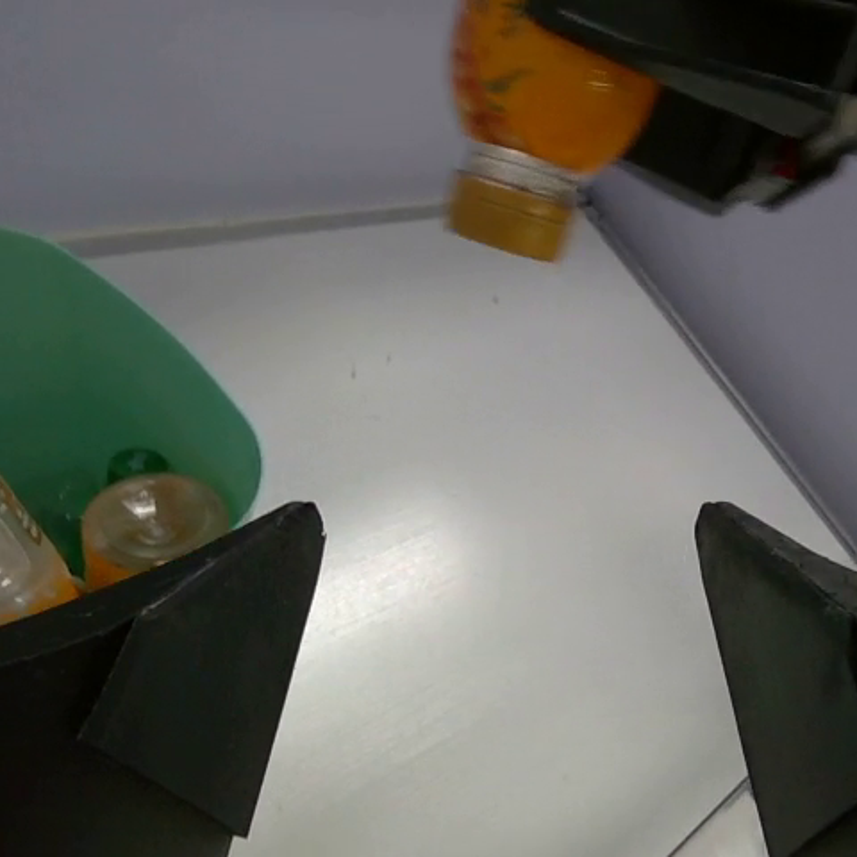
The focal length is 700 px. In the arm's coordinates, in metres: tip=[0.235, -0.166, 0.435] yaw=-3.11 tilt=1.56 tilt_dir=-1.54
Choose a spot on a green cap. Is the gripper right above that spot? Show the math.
Green cap: pixel (136, 465)
Going straight down, the gripper lands at: (273, 832)
Gap right in the picture ≈ -0.127 m
Gap up in the picture ≈ 0.150 m
Picture right, in the arm's axes = (cos(yaw), sin(yaw)) = (cos(-3.11), sin(-3.11)) = (-1.000, -0.032)
Picture up, in the arm's axes = (-sin(yaw), cos(yaw)) = (0.032, -1.000)
Move = gap right × picture right + gap up × picture up = -0.127 × (-1.000, -0.032) + 0.150 × (0.032, -1.000) = (0.132, -0.146) m
Target = tip + move = (0.235, -0.166) + (0.132, -0.146) = (0.367, -0.312) m
Length of the move = √(0.132² + (-0.146)²) = 0.197 m
Lined up (within 0.02 m)? 0.197 ≥ 0.02, so no
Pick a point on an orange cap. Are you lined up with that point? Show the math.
Orange cap: pixel (511, 218)
Going straight down, the gripper lands at: (273, 832)
Gap right in the picture ≈ -0.002 m
Gap up in the picture ≈ 0.102 m
Picture right, in the arm's axes = (cos(yaw), sin(yaw)) = (cos(-3.11), sin(-3.11)) = (-1.000, -0.032)
Picture up, in the arm's axes = (-sin(yaw), cos(yaw)) = (0.032, -1.000)
Move = gap right × picture right + gap up × picture up = -0.002 × (-1.000, -0.032) + 0.102 × (0.032, -1.000) = (0.005, -0.102) m
Target = tip + move = (0.235, -0.166) + (0.005, -0.102) = (0.240, -0.268) m
Length of the move = √(0.005² + (-0.102)²) = 0.102 m
Lined up (within 0.02 m)? 0.102 ≥ 0.02, so no
